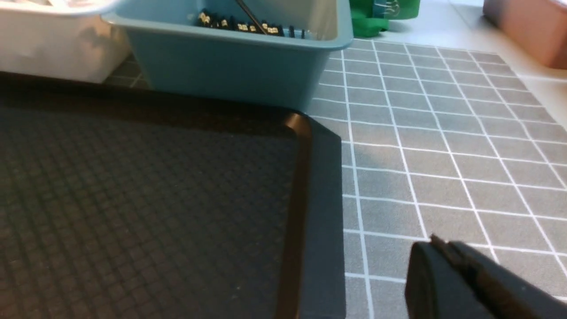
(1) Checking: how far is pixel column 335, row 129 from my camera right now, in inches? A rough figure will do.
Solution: 17 in
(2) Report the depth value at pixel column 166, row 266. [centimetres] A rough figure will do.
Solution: 27 cm
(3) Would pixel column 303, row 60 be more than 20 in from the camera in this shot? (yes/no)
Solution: No
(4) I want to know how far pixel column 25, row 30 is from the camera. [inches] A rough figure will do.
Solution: 14 in
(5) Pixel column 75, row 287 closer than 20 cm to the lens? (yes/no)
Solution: No
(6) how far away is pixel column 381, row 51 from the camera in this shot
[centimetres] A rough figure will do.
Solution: 59 cm
